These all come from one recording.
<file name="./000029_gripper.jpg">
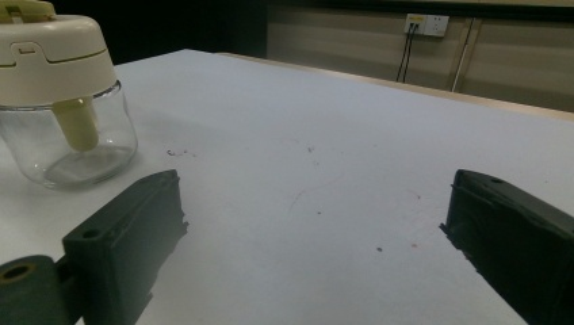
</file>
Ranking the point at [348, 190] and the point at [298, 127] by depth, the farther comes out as the point at [298, 127].
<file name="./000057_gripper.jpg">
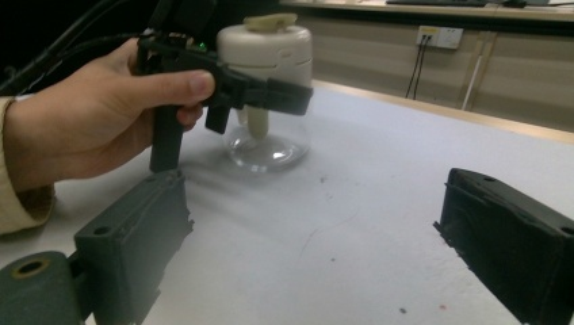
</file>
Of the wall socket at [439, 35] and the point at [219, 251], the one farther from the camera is the wall socket at [439, 35].
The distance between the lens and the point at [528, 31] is 110 cm.
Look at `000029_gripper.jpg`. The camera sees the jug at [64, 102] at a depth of 20 cm.
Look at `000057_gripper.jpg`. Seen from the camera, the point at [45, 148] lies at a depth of 19 cm.
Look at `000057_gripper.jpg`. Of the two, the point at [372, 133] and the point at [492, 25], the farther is the point at [492, 25].
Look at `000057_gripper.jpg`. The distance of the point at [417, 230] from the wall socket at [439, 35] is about 133 cm.
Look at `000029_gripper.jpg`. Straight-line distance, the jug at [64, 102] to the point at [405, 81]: 149 cm.
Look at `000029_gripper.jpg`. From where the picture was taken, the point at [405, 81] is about 145 cm away.
